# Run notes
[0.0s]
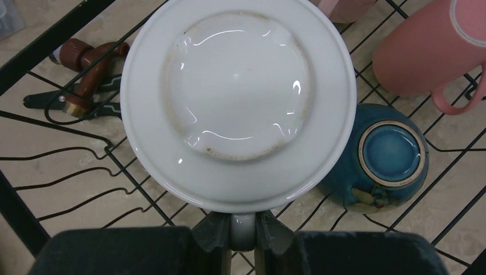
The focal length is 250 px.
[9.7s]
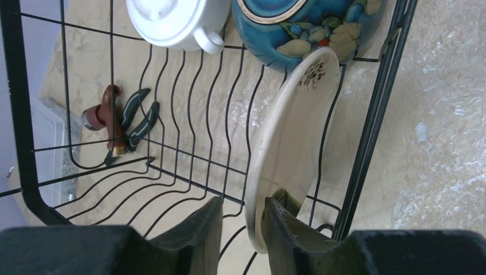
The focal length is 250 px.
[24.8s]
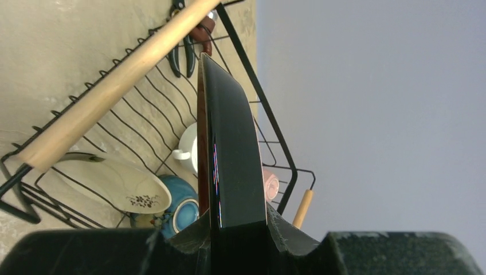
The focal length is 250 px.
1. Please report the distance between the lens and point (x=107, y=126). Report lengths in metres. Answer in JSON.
{"value_m": 0.376}
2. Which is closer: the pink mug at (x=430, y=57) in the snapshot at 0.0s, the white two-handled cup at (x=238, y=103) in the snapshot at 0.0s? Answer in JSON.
{"value": "white two-handled cup"}
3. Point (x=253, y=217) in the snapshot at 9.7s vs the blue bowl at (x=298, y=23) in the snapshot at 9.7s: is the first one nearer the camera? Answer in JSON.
{"value": true}
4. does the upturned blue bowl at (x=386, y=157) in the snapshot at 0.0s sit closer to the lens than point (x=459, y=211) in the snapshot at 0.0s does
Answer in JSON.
{"value": true}
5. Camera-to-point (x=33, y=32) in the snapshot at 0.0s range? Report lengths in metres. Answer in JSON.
{"value_m": 0.324}
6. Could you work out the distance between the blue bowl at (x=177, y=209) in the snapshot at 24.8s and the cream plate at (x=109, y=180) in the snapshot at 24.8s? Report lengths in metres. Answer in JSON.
{"value_m": 0.110}
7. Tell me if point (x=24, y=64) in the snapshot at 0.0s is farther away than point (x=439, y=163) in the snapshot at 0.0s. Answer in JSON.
{"value": false}
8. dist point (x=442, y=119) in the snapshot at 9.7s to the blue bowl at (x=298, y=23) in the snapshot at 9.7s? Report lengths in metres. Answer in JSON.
{"value_m": 0.146}
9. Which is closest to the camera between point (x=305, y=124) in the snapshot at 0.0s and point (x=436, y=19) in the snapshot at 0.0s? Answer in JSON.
{"value": "point (x=305, y=124) in the snapshot at 0.0s"}
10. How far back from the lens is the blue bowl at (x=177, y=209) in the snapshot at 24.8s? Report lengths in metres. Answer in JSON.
{"value_m": 0.395}
